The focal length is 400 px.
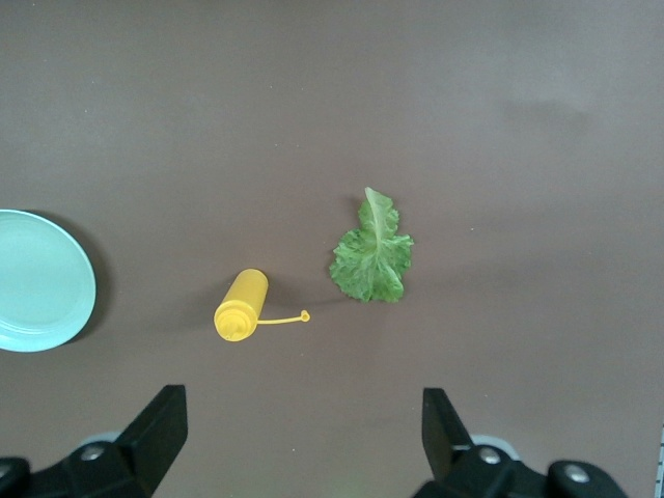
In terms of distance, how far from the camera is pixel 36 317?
56.1 cm

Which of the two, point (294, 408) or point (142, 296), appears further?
point (294, 408)

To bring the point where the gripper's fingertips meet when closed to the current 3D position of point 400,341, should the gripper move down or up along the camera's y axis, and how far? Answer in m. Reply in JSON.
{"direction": "down", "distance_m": 0.082}

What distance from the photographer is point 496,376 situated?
0.65 m

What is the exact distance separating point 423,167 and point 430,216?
0.07 metres

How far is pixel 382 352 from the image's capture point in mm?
623

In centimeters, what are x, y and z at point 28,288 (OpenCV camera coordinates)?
(-42.5, 5.3, 55.2)

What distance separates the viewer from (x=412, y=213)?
1.890 feet

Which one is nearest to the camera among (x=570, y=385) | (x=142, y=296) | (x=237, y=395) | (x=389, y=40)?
(x=389, y=40)

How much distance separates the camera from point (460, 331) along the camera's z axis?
625mm

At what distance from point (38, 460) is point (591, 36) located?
3.343 feet

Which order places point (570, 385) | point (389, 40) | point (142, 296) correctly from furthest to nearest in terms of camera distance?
1. point (570, 385)
2. point (142, 296)
3. point (389, 40)

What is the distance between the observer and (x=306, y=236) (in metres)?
0.57

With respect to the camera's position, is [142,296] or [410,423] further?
[410,423]

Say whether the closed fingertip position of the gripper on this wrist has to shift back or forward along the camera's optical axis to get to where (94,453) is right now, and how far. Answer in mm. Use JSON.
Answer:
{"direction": "back", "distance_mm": 59}

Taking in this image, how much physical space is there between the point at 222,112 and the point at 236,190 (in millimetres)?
102

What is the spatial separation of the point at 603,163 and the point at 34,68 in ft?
2.54

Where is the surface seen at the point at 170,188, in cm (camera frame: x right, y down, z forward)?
(-22.1, -8.4, 54.1)

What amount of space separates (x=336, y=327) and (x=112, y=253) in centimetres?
33.5

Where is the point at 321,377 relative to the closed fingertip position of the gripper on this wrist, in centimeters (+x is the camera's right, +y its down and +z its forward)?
(-1.0, 13.7, 46.1)

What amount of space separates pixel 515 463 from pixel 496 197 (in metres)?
0.53

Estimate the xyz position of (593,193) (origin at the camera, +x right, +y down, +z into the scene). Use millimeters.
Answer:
(384, -84, 589)

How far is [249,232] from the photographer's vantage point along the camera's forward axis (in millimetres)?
563

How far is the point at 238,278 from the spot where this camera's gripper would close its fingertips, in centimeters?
38.8

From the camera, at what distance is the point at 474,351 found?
0.64 m

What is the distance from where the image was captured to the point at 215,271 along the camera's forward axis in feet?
1.88
